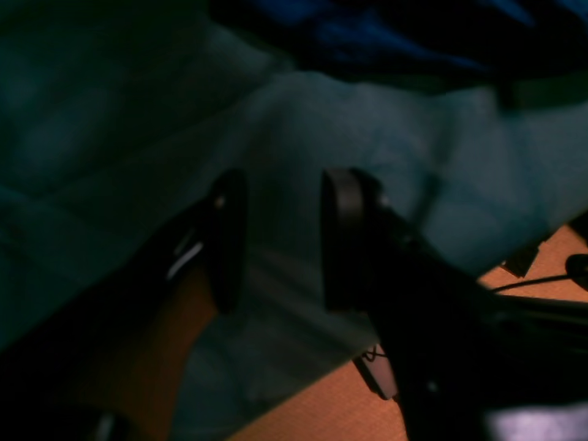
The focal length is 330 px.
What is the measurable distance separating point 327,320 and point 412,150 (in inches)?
4.75

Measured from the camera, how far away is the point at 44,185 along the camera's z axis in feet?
0.707

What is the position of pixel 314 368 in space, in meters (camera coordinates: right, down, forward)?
(0.012, 0.087, 0.195)

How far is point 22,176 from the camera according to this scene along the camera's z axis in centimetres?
21.7

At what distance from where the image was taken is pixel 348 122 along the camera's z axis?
219 mm

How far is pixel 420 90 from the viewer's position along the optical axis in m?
0.222

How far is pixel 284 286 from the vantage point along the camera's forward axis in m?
0.202

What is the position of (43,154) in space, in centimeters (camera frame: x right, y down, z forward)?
(-16.5, -4.3, 21.9)

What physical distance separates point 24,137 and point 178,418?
206 millimetres

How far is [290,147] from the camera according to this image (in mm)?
217

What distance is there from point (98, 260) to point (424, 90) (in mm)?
237

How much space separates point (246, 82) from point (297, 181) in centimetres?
7.7

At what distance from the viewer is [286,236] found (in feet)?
0.680

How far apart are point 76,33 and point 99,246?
15.4 centimetres

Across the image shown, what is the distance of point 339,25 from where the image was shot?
223 millimetres

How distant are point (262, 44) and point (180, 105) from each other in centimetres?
7.0

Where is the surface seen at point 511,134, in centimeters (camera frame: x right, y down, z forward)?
(14.3, -5.6, 21.7)

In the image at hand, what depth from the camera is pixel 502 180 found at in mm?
212
